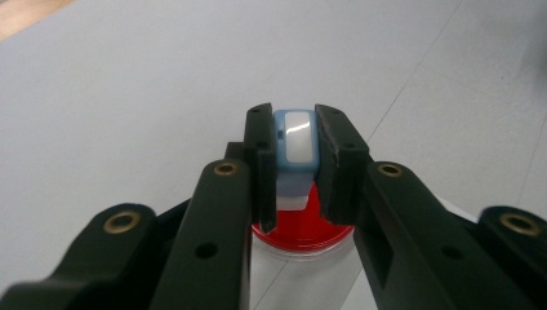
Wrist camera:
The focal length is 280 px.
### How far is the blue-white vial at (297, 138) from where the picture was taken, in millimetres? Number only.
105

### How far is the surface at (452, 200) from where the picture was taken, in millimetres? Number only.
167

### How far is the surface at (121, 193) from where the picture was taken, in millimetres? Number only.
169

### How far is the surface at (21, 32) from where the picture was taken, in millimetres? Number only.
239

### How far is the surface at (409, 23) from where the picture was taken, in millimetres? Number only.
247

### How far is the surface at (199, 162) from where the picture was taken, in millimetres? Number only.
179

